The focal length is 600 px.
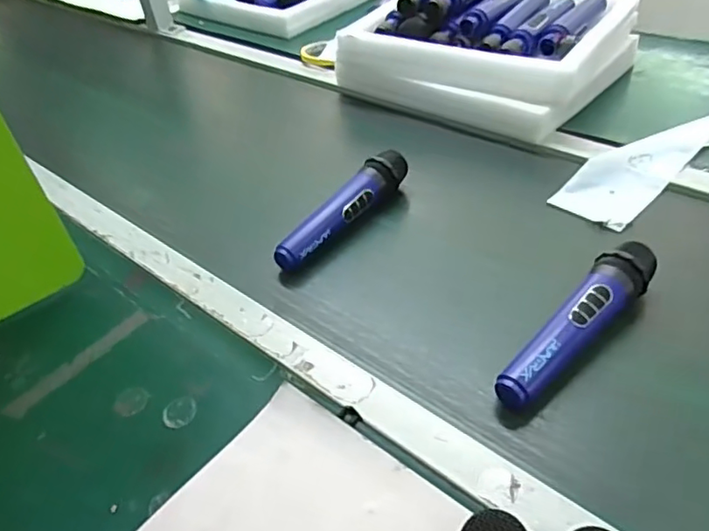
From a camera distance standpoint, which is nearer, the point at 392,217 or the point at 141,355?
the point at 141,355

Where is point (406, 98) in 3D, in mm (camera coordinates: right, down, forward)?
(75, -243, 865)

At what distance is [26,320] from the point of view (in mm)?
609

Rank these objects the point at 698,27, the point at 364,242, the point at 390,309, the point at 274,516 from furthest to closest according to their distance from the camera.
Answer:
the point at 698,27 > the point at 364,242 > the point at 390,309 > the point at 274,516

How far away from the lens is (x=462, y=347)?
1.758 feet

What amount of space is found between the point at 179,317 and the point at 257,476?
0.202 meters

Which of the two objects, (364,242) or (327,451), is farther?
(364,242)

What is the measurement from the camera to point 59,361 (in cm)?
56.1

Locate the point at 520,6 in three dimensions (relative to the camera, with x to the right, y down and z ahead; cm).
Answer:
(24.8, -38.7, 88.8)

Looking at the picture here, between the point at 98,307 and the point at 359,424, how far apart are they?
30.8 centimetres

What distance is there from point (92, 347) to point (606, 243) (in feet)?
1.714

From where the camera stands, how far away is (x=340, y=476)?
1.444ft

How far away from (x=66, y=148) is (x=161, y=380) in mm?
699

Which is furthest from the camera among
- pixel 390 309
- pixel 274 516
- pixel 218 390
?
pixel 390 309

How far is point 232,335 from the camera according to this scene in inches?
22.04

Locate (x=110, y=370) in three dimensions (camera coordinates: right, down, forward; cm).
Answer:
(-22.2, 9.6, 54.2)

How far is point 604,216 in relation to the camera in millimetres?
640

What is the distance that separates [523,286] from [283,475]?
29.8 centimetres

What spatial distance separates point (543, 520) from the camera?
0.403 m

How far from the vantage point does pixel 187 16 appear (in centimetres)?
125.4

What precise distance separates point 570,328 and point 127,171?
852 mm

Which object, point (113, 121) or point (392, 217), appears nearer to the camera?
point (392, 217)

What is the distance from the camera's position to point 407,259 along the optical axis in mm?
647
